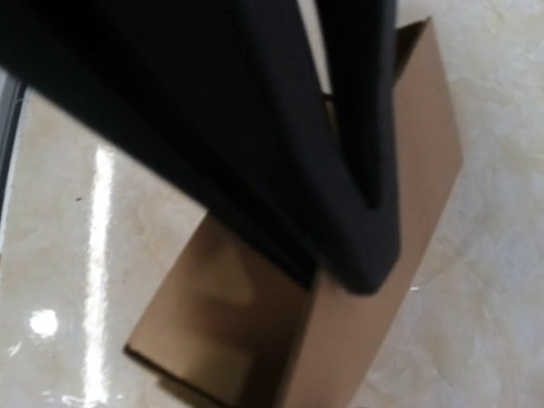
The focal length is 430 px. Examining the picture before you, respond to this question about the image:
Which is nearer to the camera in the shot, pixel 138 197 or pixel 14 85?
pixel 138 197

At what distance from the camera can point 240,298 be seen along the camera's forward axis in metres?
0.121

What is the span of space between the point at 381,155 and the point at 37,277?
8.57 inches

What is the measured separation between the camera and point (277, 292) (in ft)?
0.399

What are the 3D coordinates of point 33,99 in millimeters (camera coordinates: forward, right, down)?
(273, -161, -72)

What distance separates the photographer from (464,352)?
0.217 m

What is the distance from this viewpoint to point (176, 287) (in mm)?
123

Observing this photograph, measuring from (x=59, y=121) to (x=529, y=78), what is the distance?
0.337 metres

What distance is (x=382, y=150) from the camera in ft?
0.250

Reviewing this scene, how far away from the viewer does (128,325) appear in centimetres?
21.8

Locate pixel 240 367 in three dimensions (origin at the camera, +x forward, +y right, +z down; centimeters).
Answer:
(11.3, -0.7, 4.4)

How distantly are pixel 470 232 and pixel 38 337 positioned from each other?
252 millimetres

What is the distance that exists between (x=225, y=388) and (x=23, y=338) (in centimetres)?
16.1

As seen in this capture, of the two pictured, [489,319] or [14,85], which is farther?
[14,85]

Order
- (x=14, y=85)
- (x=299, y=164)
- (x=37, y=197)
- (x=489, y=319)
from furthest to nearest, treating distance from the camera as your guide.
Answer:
1. (x=14, y=85)
2. (x=37, y=197)
3. (x=489, y=319)
4. (x=299, y=164)

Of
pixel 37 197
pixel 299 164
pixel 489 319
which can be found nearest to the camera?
pixel 299 164

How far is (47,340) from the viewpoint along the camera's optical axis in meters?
0.213

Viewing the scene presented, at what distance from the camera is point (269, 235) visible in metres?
0.075

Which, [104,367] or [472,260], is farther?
[472,260]

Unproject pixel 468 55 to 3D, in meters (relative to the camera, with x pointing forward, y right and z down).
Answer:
(0.296, 0.150, -0.111)

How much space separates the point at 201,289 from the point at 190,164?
0.211 feet

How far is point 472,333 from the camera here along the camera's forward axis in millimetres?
220

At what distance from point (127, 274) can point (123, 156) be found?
0.240ft
